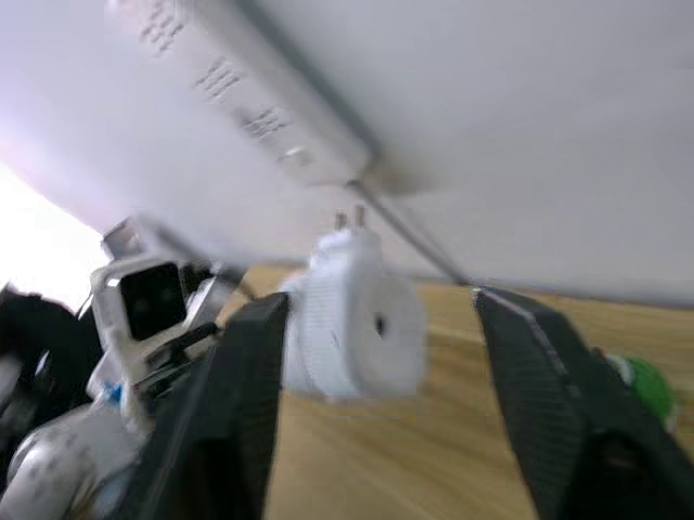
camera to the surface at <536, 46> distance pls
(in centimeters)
About 19.3 centimeters
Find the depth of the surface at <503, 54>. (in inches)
About 8.0 inches
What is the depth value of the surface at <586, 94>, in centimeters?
About 20.2 centimeters
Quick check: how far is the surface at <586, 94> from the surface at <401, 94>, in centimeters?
About 9.9 centimeters
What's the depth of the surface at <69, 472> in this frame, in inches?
About 11.0 inches
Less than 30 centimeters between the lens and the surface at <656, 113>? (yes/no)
Yes
